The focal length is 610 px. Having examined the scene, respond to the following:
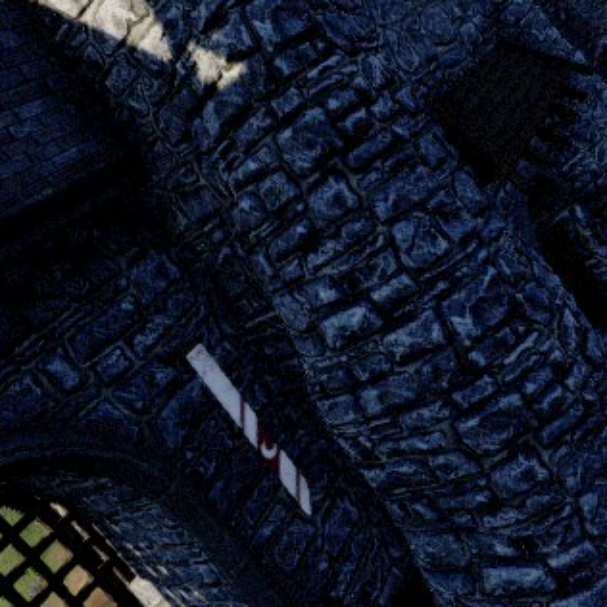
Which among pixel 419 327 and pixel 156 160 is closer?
pixel 419 327

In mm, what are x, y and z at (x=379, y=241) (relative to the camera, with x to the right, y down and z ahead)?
(925, -771, 7341)

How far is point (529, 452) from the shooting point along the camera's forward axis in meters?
7.71

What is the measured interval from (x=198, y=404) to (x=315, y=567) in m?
3.12

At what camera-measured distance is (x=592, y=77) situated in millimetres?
13754

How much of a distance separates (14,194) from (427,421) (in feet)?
19.0

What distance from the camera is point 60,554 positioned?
82.6ft

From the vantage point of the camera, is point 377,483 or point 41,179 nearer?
point 41,179

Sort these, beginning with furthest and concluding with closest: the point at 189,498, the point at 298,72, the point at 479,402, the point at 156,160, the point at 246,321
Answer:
the point at 246,321
the point at 156,160
the point at 189,498
the point at 479,402
the point at 298,72

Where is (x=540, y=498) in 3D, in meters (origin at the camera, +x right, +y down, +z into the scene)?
(2.99, 2.42, 7.81)

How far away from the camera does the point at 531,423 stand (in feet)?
24.9

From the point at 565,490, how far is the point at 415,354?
8.46ft

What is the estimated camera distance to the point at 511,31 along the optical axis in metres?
13.0

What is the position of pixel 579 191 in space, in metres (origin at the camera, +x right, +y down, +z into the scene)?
(6.08, -2.50, 13.17)

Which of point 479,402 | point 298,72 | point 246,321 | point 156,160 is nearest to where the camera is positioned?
point 298,72

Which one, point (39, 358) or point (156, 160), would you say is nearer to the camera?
point (39, 358)

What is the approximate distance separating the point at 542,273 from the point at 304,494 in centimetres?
442

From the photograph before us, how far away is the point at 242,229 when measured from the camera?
8387 millimetres

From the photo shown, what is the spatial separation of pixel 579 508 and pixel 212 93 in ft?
22.8

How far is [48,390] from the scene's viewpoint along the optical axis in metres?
7.65

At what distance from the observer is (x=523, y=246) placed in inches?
328

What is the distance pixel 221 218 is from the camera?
8.83m

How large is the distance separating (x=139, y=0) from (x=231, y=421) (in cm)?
589
